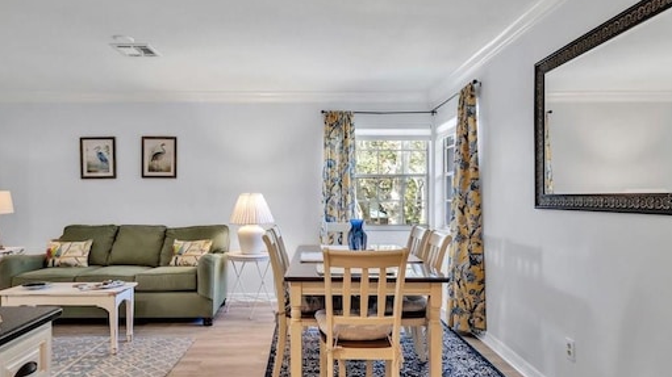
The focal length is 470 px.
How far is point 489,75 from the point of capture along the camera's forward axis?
394cm

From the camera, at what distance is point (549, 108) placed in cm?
292

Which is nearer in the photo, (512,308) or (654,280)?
(654,280)

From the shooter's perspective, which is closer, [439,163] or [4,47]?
[4,47]

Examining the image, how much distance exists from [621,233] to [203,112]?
14.7ft

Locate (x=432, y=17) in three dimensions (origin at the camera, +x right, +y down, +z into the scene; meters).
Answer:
(0.65, -1.17, 3.31)

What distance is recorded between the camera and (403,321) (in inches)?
113

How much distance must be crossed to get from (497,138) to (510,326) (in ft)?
4.65

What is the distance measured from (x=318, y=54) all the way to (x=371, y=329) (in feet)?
8.10

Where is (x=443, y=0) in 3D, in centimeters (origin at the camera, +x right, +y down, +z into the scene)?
(67, -118, 303)

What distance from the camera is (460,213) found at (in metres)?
4.19

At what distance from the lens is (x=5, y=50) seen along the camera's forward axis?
385 cm

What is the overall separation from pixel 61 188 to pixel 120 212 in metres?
0.75

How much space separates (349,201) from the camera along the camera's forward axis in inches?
210

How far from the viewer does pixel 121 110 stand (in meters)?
5.48

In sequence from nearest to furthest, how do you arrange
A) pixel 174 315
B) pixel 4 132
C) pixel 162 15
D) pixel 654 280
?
pixel 654 280 → pixel 162 15 → pixel 174 315 → pixel 4 132

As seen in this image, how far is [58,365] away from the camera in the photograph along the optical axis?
3.30 m

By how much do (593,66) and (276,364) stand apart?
251cm

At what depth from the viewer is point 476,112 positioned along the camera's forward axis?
4.17m

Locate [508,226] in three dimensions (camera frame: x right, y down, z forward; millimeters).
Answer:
(1263, 283, 3542)

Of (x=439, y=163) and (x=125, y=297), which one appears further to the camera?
(x=439, y=163)

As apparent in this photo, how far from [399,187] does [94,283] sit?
345 centimetres

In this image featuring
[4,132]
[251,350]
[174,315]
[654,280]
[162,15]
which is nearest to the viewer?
[654,280]
